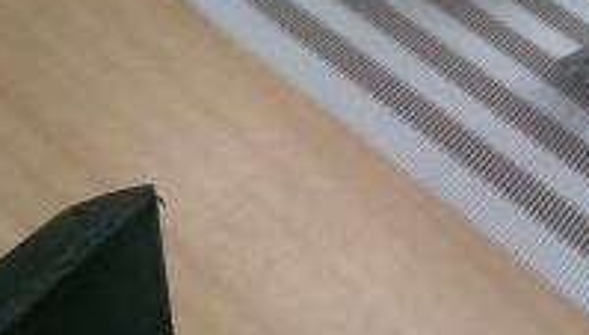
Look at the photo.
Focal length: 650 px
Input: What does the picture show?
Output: A blurry close view of a light wooden surface with a grey and white striped mat at the upper right, a dark angular object at the lower left and part of a grey object at the right edge.
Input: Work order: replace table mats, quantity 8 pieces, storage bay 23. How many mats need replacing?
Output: 8 pieces
Input: How far does the grey striped placemat at [475, 131] lie from the point of view of this shot, in cm? Number only.
Output: 19.8
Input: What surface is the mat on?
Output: A light wood-look surface
Input: How far away from the viewer does the spot at pixel [368, 96] sit, in cm? Number only.
Output: 20.6
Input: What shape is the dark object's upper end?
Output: Angular, with a slanted top
